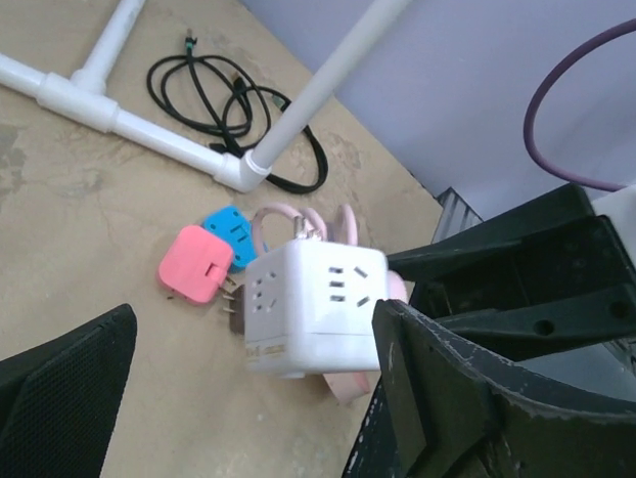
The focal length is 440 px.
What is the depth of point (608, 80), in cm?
61.3
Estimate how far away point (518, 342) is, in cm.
22.8
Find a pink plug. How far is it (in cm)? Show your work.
Position in the image: (195, 263)
Opposite edges: (179, 292), (215, 235)
Apparent size = √((215 - 179)² + (292 - 235)²) = 67 px
Real size ≈ 6.4 cm
Depth = focal length · real size / apparent size = 440 · 6.4 / 67 = 42.0 cm
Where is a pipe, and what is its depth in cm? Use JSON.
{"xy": [89, 78], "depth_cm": 42.5}
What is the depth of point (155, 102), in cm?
50.7
